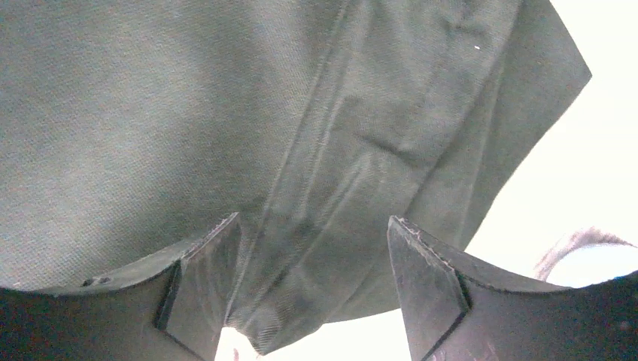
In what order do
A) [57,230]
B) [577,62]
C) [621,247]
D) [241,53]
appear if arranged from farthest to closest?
[577,62], [621,247], [241,53], [57,230]

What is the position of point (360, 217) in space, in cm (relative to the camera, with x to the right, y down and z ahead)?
(2.4, 2.1, 18.9)

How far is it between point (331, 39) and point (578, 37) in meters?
0.206

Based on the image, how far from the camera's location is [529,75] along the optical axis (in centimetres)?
21.4

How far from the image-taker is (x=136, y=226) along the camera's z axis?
0.138 m

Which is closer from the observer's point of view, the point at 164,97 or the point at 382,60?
the point at 164,97

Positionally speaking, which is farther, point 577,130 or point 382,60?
point 577,130

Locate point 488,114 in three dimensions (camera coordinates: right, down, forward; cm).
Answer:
(10.7, -4.2, 20.4)

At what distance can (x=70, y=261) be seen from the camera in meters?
0.127

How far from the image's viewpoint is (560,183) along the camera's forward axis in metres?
0.238

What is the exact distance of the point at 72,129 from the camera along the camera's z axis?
0.419ft

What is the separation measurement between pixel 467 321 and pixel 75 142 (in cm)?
14.9

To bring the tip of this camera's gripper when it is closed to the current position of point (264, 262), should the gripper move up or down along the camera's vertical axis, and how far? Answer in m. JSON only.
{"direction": "down", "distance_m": 0.026}

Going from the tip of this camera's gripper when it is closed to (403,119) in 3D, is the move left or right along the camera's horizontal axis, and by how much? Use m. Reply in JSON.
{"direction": "right", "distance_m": 0.051}

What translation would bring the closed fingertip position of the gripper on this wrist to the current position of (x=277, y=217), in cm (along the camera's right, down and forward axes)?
(-1.9, 0.1, 2.5)

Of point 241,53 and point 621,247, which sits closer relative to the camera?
point 241,53

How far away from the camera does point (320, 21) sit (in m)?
0.162

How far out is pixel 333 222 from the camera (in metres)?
0.185

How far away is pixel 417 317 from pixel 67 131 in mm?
149

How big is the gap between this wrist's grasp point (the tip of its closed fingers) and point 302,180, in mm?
32

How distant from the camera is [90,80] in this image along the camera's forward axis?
0.128 meters

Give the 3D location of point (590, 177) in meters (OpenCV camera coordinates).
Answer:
(0.193, -0.002, 0.228)

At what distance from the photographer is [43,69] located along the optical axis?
0.122 metres

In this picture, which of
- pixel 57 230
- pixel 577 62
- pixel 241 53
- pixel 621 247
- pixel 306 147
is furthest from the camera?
pixel 577 62

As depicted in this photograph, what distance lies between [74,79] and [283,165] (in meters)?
0.094

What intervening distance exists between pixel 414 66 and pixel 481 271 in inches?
5.19

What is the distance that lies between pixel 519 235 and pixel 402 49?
0.580 feet
